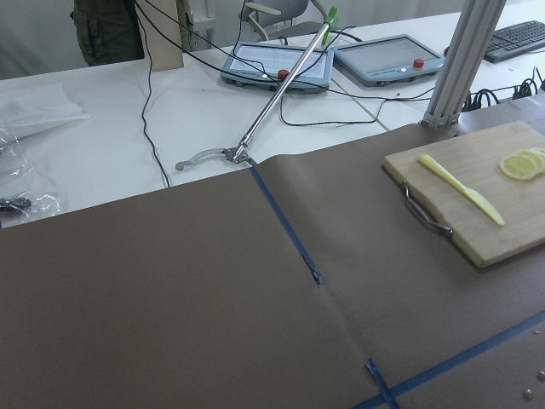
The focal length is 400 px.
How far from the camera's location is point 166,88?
3.460 feet

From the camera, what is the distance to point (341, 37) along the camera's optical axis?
1.265 meters

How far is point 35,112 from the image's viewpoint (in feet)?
2.864

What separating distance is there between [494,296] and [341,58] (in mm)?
857

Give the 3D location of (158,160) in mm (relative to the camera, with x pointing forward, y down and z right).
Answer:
(841, -98, -242)

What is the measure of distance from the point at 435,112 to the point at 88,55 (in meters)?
1.215

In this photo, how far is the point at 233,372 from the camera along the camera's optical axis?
42.6 centimetres

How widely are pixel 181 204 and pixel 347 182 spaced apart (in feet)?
0.876

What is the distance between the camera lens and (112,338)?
44.6 centimetres

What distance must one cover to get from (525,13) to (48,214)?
1850mm

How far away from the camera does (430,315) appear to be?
1.587ft

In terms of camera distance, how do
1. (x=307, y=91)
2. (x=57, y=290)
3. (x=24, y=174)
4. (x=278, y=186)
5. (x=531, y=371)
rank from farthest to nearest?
(x=307, y=91), (x=24, y=174), (x=278, y=186), (x=57, y=290), (x=531, y=371)

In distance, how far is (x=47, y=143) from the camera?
86.2 cm

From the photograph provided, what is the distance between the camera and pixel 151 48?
3.491ft

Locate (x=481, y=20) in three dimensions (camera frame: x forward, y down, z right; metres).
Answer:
(0.628, -0.296, 0.332)

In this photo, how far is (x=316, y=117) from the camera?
3.236 feet

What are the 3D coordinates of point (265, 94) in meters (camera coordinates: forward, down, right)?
(1.054, -0.299, -0.021)

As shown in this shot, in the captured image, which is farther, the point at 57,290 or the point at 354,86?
the point at 354,86

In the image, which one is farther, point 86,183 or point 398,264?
point 86,183

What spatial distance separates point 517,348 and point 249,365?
1.015 feet

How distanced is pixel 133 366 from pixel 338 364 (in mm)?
222

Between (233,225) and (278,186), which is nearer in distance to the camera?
(233,225)

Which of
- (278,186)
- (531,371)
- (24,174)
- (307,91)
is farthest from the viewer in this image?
(307,91)
